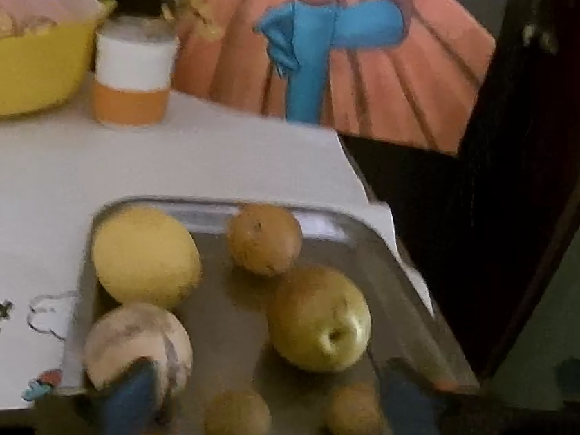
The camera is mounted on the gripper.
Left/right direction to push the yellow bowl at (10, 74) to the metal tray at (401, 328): right.
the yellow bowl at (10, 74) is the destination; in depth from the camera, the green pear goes farther
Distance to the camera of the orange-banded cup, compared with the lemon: farther.
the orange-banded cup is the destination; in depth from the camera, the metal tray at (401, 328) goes farther
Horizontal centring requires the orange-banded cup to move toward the right.
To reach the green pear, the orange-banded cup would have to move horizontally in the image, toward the right.
